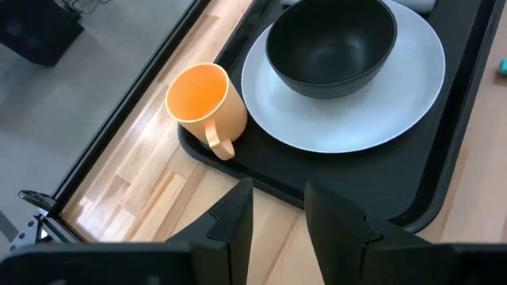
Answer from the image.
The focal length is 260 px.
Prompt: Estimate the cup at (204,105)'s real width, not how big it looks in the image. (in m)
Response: 0.077 metres.

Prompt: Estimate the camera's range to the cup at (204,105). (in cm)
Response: 36.8 centimetres.

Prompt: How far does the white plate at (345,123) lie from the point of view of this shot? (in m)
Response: 0.330 metres.

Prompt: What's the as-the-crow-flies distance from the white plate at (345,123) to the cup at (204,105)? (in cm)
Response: 19.5 centimetres.

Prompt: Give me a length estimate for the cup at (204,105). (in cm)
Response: 11.3 centimetres.

